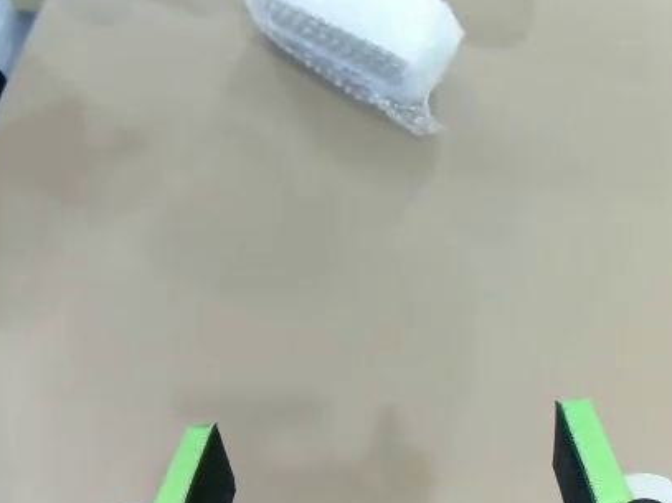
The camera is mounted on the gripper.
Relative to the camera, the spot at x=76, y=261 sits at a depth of 38.0 cm.
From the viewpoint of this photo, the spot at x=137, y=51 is 43.2 cm away.
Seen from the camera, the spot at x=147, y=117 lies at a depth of 41.4 cm.
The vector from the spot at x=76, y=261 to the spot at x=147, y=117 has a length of 11.5 cm.
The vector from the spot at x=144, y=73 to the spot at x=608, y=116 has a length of 35.9 cm.
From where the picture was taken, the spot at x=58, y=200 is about 39.3 cm away.
